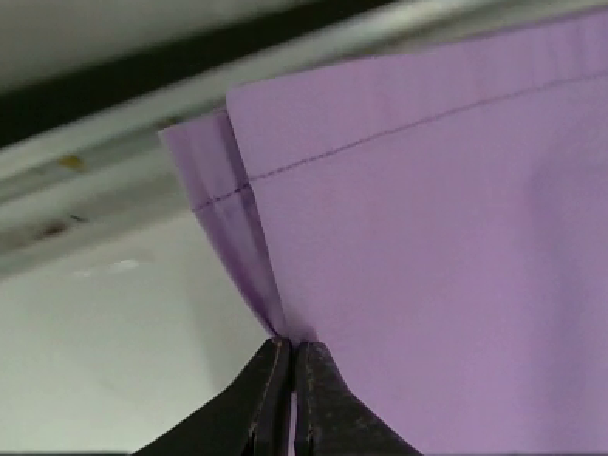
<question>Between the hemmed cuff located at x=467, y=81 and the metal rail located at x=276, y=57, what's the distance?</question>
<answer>Close to 11.2 cm.</answer>
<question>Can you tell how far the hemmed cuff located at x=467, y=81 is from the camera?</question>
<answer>15.2 cm or so.</answer>
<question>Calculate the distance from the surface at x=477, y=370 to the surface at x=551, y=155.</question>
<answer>approx 6.0 cm</answer>
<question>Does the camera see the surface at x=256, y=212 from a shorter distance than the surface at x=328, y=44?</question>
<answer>Yep</answer>
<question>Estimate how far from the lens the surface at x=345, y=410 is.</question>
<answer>The surface at x=345, y=410 sits about 9.4 cm away.</answer>
